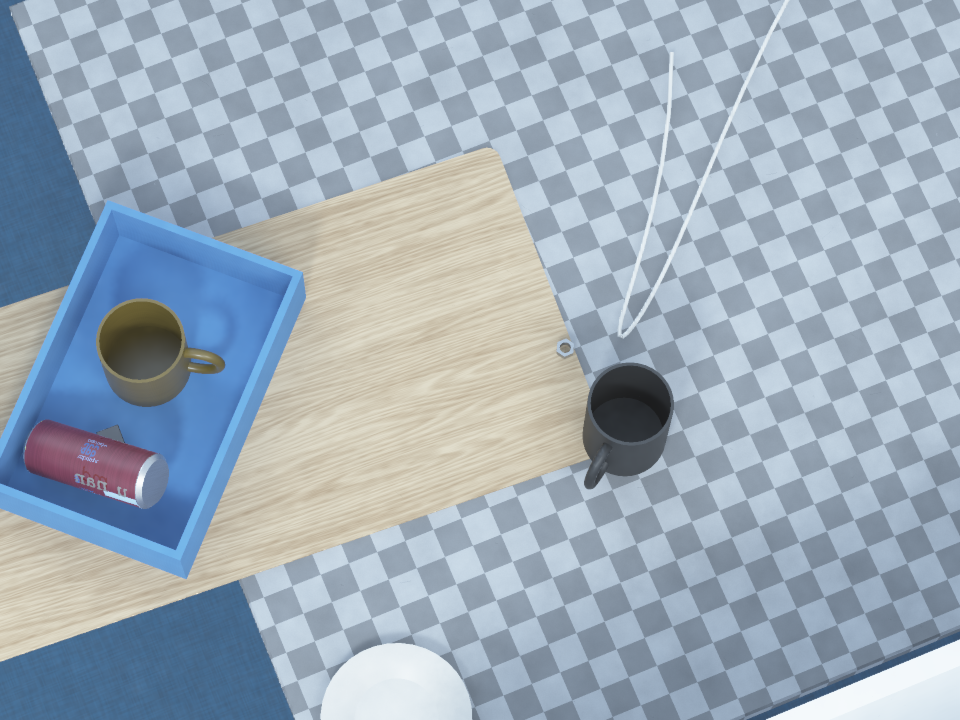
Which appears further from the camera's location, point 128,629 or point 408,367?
point 128,629

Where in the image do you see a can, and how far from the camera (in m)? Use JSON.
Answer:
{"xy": [96, 463], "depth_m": 2.866}

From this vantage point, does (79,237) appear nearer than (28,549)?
No

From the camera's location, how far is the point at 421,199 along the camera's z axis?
303.1 cm

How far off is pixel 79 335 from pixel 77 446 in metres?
0.15

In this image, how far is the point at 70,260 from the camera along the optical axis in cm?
376.4

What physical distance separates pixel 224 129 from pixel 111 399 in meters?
0.30

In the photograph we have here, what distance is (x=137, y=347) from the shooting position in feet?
9.76

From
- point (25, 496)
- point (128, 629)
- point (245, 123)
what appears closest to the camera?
point (25, 496)

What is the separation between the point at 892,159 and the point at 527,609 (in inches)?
22.84

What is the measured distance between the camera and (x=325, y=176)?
3.04 metres

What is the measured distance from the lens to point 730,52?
3085 mm

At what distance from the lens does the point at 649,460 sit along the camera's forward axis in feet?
9.58

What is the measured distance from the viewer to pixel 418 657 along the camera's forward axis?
9.458 ft

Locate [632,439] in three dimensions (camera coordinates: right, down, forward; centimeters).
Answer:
(14.5, 7.6, 295.6)

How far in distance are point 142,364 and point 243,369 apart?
9.7cm

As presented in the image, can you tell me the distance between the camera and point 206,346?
2.98 metres

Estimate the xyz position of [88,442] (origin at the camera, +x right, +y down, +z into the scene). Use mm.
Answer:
(-364, 77, 2880)
